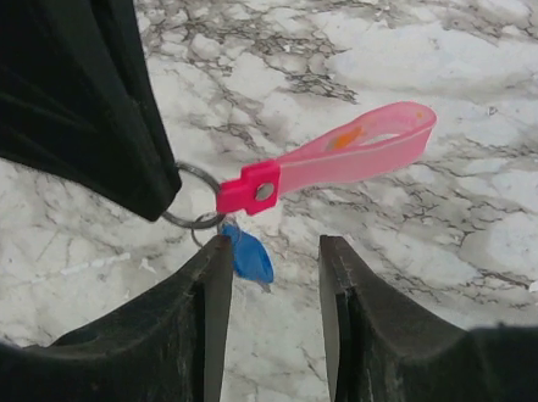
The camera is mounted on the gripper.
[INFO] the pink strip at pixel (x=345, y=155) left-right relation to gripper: right
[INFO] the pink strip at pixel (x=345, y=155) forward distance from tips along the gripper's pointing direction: 4.1 cm
